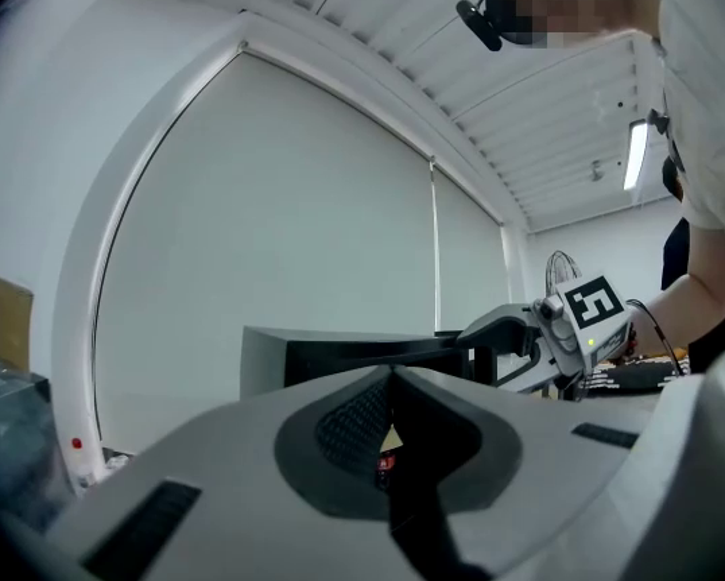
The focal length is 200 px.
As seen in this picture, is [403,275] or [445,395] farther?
[403,275]

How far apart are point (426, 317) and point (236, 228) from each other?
3.945ft

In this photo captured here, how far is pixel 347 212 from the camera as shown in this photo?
3.519 ft

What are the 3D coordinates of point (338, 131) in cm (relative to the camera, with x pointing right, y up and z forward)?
(-17.5, 101.6, 108.5)

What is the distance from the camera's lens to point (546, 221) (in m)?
2.514

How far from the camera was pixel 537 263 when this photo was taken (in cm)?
271.8

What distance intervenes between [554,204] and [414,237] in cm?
290.6

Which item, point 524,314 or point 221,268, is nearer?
point 524,314

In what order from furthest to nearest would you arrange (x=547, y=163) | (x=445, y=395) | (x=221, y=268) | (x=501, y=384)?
(x=547, y=163)
(x=221, y=268)
(x=501, y=384)
(x=445, y=395)

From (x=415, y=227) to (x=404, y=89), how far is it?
112.8 centimetres

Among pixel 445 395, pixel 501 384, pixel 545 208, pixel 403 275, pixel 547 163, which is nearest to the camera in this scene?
pixel 445 395

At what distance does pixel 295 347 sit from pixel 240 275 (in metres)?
0.720

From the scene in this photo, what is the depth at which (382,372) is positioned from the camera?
10.3 centimetres

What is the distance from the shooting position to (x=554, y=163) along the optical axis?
1541 millimetres

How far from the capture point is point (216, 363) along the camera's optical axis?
0.683m

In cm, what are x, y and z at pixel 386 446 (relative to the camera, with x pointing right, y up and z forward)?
(2.9, -22.9, 26.1)

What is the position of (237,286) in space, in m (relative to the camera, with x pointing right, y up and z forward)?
(-0.493, 0.008, 0.753)

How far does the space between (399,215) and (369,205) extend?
250 millimetres

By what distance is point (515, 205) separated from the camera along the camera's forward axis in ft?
7.813

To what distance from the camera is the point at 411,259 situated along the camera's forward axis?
52.03 inches

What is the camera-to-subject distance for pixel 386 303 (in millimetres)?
1161

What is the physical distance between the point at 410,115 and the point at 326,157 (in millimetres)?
898

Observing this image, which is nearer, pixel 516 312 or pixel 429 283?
pixel 516 312
